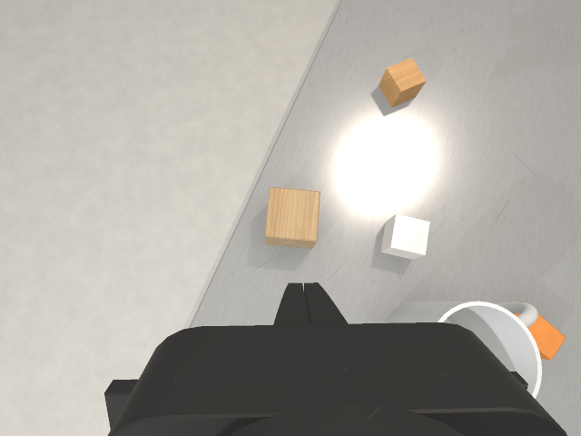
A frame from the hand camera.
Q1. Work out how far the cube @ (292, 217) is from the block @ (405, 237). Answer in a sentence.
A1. Measured in 3D, the distance from the cube @ (292, 217) to the block @ (405, 237) is 0.112 meters.

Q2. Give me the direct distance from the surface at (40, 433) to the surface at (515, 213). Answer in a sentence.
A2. The surface at (40, 433) and the surface at (515, 213) are 1.384 meters apart.

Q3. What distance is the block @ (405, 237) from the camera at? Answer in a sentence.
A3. The block @ (405, 237) has a depth from the camera of 0.337 meters.

